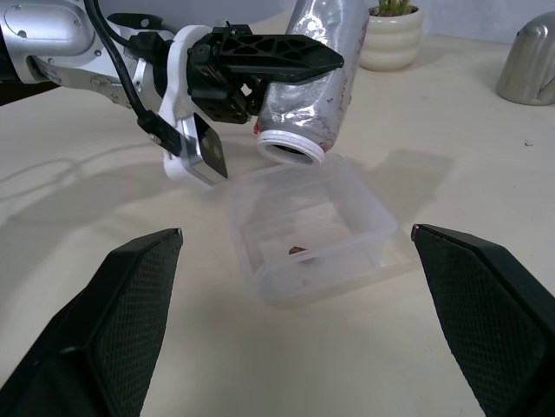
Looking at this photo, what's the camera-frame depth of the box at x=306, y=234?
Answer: 10.9 in
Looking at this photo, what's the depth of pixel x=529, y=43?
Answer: 15.3 in
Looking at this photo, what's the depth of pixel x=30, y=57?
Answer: 9.6 in
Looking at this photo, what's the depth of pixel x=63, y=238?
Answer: 12.0 in
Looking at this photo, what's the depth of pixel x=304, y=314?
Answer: 8.7 in
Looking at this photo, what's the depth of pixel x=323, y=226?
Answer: 11.1 in
